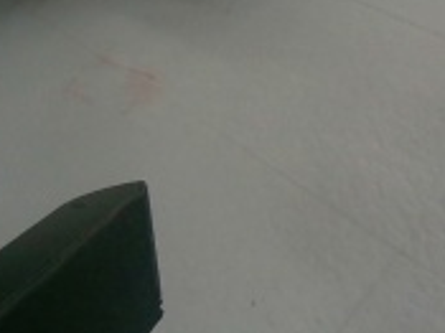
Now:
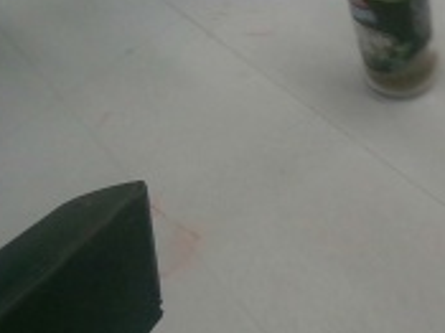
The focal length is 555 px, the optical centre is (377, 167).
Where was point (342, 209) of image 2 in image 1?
[288, 32]
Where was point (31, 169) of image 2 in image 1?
out of view
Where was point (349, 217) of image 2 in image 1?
[296, 37]
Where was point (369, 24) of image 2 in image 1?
out of view
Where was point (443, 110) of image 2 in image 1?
out of view
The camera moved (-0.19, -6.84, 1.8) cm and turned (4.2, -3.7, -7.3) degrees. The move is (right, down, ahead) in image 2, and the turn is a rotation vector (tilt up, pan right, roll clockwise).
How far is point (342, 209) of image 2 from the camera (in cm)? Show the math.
Match in image 1: (288, 32)
Lens distortion: small
With the camera's turn undone = (288, 32) rotated by (-4.2, 3.7, 7.3) degrees = (340, 67)
Shift in y = 67 - 209 = -142 px
Pixels from centre = 67 - 167 = -100 px
Depth = (focal length * move down - pixels from centre * move ahead) / shift = (555 * (-6.84) - (-100) * 1.8) / (-142) = (-3796.2 - (-180)) / (-142) = -3616.2 / (-142) = 25.5 cm
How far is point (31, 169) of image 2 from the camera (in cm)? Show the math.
Match in image 1: out of view, so can't triangulate
Depth: about 30.1 cm
